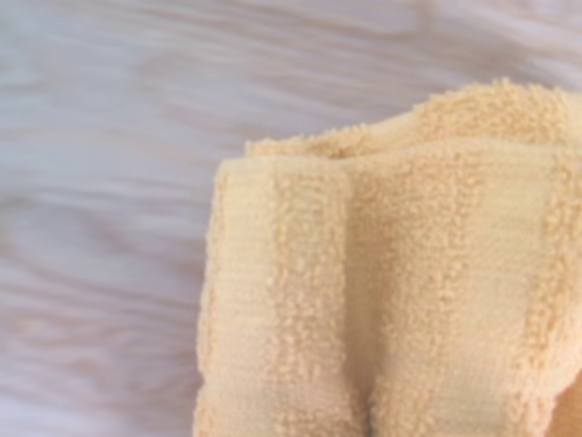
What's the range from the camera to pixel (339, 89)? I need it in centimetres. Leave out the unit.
17
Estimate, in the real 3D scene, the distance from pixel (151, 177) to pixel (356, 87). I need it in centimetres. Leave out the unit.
7
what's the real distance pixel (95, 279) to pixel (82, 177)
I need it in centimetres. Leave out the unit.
3
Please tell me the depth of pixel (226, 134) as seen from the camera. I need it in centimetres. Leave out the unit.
16
